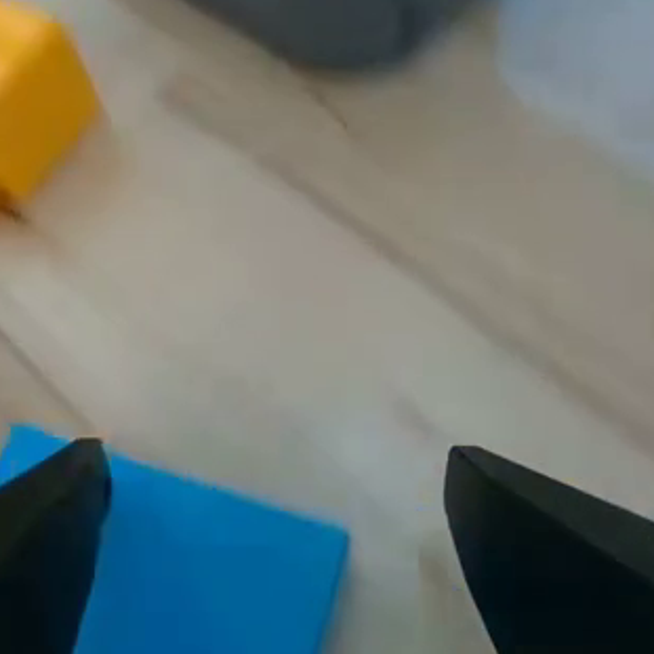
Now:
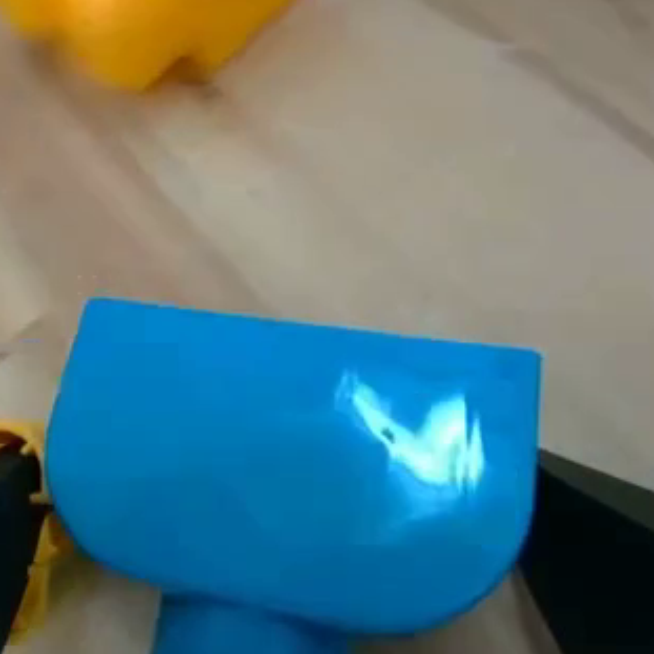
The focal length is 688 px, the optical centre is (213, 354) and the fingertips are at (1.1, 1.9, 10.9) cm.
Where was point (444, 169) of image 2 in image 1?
[211, 267]
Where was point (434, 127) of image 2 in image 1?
[201, 232]
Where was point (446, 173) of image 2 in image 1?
[213, 270]
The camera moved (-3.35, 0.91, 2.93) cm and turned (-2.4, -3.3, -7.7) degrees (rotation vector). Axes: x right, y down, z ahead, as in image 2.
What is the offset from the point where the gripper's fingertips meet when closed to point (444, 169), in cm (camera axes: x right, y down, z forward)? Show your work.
In image 1: (211, 267)
Lens distortion: small
Corrected for the turn = (211, 267) rotated by (2.4, 3.3, 7.7) degrees = (264, 241)
Shift in x = 264 - 444 = -180 px
Pixels from centre = 264 - 213 = 51 px
Depth = (focal length * move right - pixels from centre * move ahead) / shift = (688 * (-3.35) - 51 * 2.93) / (-180) = (-2304.8 - 149.43) / (-180) = -2454.23 / (-180) = 13.6 cm
Right of the camera = (x - centre x) * depth / focal length = (444 - 213) * 13.6 / 688 = 4.6 cm
Down from the camera = (y - centre y) * depth / focal length = (169 - 354) * 13.6 / 688 = -3.7 cm
Offset = (right, down, depth) - fingertips = (4.6, -3.7, 13.6) - (1.1, 1.9, 10.9) = (3.5, -5.6, 2.7) cm
If I closed now, would that point be between the fingertips? no
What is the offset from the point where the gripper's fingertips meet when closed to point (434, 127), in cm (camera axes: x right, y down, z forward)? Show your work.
In image 1: (201, 232)
Lens distortion: small
Corrected for the turn = (201, 232) rotated by (2.4, 3.3, 7.7) degrees = (259, 204)
Shift in x = 259 - 434 = -175 px
Pixels from centre = 259 - 213 = 46 px
Depth = (focal length * move right - pixels from centre * move ahead) / shift = (688 * (-3.35) - 46 * 2.93) / (-175) = (-2304.8 - 134.78) / (-175) = -2439.58 / (-175) = 13.9 cm
Right of the camera = (x - centre x) * depth / focal length = (434 - 213) * 13.9 / 688 = 4.5 cm
Down from the camera = (y - centre y) * depth / focal length = (127 - 354) * 13.9 / 688 = -4.6 cm
Offset = (right, down, depth) - fingertips = (4.5, -4.6, 13.9) - (1.1, 1.9, 10.9) = (3.4, -6.5, 3.0) cm
If I closed now, would that point be between the fingertips? no
